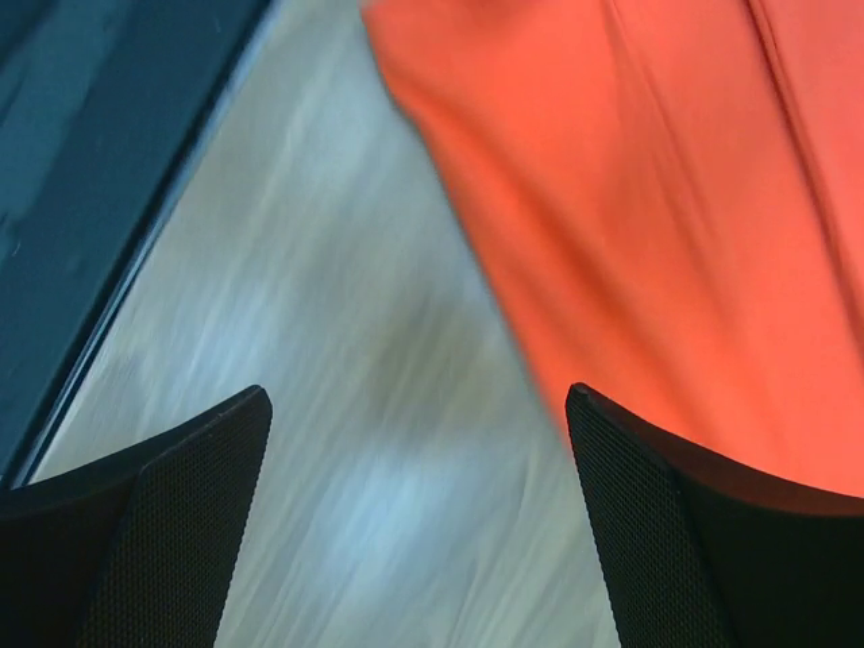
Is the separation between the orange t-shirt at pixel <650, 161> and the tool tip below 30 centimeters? yes
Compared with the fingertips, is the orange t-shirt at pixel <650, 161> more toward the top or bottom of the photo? top
